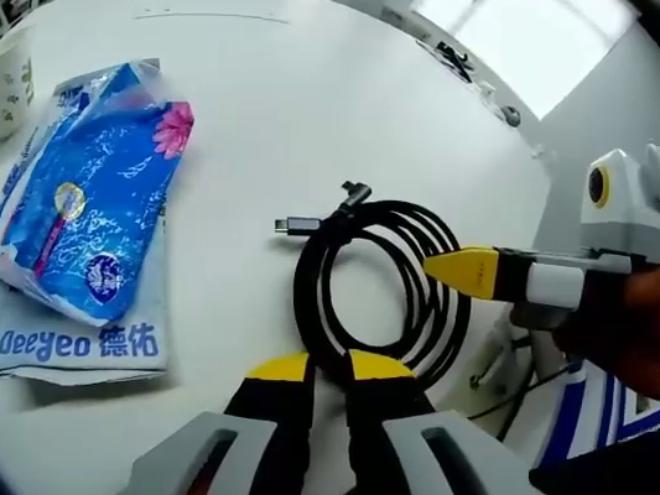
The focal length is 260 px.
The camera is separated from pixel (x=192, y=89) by 17 cm.
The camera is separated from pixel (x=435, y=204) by 24 cm.
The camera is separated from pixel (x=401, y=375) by 8 cm.
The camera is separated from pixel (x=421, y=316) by 16 cm.
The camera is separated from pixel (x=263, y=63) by 23 cm.
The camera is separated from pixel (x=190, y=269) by 12 cm.
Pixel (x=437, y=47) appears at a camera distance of 125 cm.
